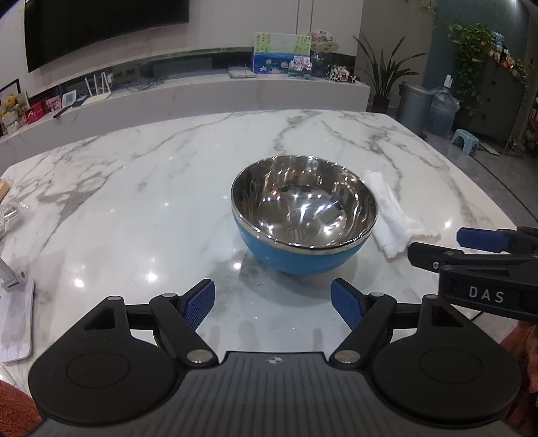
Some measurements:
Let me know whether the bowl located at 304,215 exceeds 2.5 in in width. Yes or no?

Yes

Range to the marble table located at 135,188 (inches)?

Approx. 12.6 in

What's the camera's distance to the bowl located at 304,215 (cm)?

Approx. 24.6 cm

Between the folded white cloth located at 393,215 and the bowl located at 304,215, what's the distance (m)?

Approx. 0.118 m

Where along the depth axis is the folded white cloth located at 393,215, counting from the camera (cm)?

Approx. 27.8 cm

